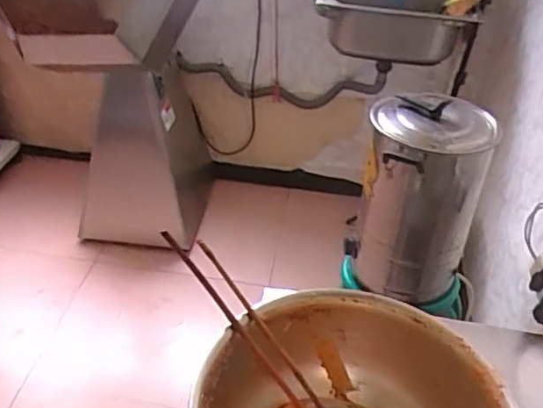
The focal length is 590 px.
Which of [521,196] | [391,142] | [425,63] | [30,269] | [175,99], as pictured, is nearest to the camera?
[391,142]

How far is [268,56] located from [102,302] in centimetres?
107.1

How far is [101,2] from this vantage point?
62.96 inches

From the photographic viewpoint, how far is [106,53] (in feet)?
4.53

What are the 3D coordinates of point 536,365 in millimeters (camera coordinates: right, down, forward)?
(464, 282, 1038)

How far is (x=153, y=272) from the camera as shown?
2.06 m

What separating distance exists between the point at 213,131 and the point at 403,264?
49.76 inches

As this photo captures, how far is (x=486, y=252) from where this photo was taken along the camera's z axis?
67.90 inches

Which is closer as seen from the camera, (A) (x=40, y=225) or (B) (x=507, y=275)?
(B) (x=507, y=275)

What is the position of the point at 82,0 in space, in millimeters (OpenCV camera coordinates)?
(-513, -554, 1604)

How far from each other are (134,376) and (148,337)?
0.501 feet

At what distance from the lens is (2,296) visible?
1.98m

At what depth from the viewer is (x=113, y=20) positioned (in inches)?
63.64

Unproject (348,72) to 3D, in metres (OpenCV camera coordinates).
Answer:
(0.283, -0.483, 2.167)

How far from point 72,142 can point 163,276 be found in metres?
0.72

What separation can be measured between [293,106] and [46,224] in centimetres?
104.0

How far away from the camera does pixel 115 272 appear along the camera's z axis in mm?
2064

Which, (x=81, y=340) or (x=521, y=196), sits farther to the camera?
(x=81, y=340)

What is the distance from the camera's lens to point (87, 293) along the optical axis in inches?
78.87

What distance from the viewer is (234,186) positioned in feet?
8.23

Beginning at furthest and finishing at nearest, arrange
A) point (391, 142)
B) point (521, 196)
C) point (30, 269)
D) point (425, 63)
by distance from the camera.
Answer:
point (30, 269) > point (425, 63) > point (521, 196) > point (391, 142)

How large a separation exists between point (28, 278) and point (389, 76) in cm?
140.4

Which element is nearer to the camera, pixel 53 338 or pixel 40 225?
pixel 53 338
